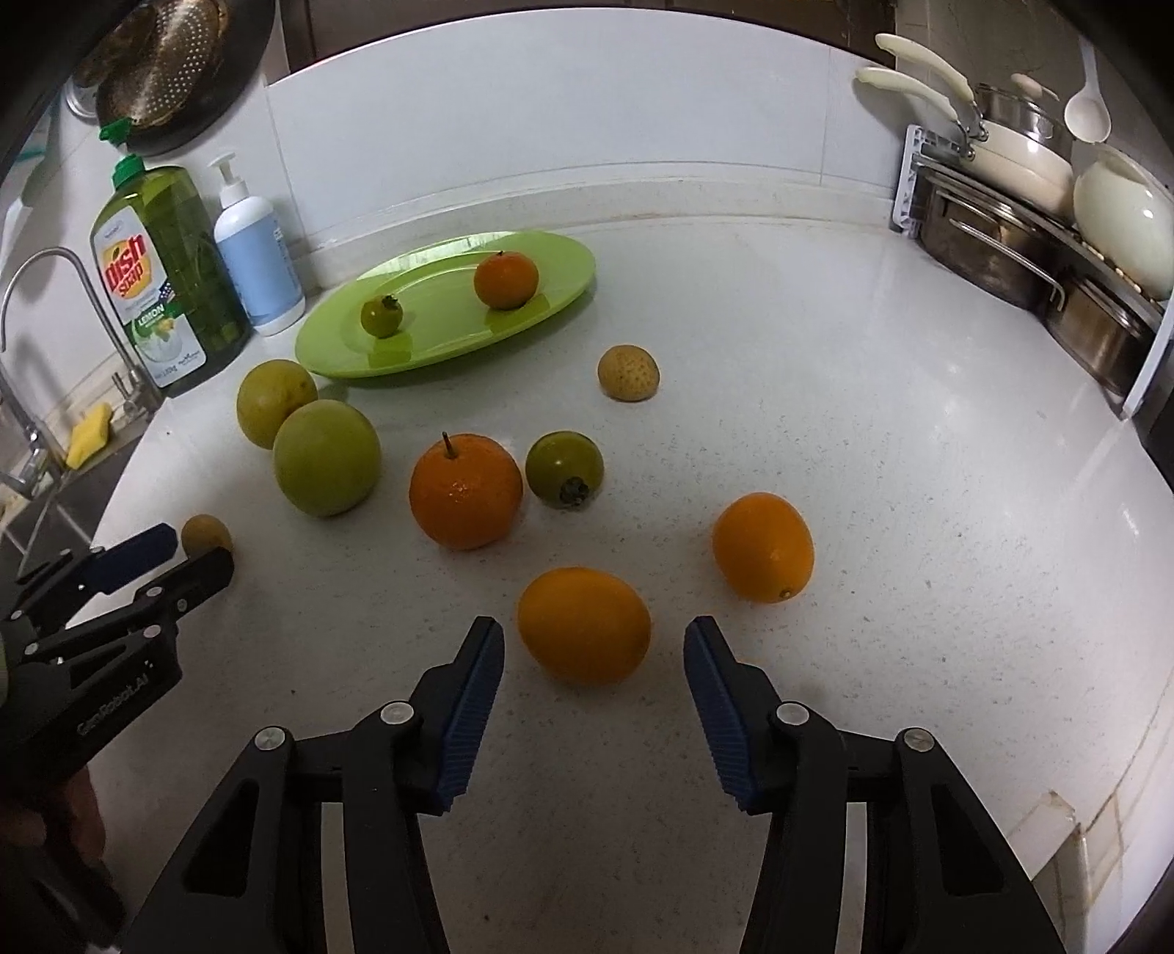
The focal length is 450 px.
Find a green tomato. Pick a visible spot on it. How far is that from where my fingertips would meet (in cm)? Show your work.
Where the fingertips would meet: pixel (597, 629), depth ~ 12.9 cm
Green tomato: pixel (565, 467), depth ~ 15.6 cm
Forward = object depth - fingertip depth = 15.6 - 12.9 = 2.7 cm
Right of the fingertips ~ -1.1 cm
Down from the fingertips ~ -4.9 cm
Distance = sqrt(forward**2 + right**2 + down**2) = sqrt(2.7**2 + (-1.1)**2 + (-4.9)**2) = 5.7 cm
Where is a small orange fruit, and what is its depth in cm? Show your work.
Pixel: (584, 624)
Edges: (535, 579), (634, 671)
Apparent size = sqrt((634 - 535)**2 + (671 - 579)**2) = 135 px
Physical size ~ 3.7 cm
Distance from the camera = focal length * physical size / apparent size = 450 * 3.7 / 135 = 12.3 cm
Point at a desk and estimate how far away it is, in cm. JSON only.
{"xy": [881, 441], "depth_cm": 18.6}
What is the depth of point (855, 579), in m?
0.143
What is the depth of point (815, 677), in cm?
12.3
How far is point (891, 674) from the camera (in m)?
0.119
